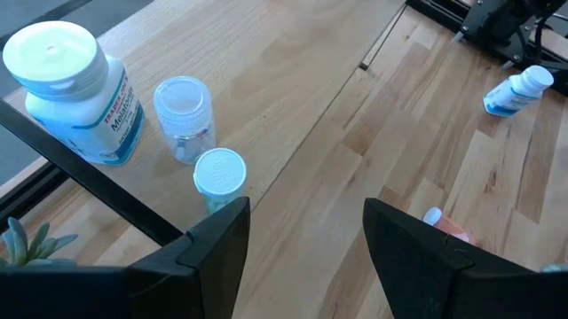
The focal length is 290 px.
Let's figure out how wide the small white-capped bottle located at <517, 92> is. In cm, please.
Roughly 5.5 centimeters.
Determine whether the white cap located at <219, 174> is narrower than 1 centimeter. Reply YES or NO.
NO.
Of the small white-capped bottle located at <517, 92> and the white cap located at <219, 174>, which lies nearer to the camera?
The white cap.
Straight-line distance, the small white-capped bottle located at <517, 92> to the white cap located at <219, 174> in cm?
Roughly 50.5 centimeters.
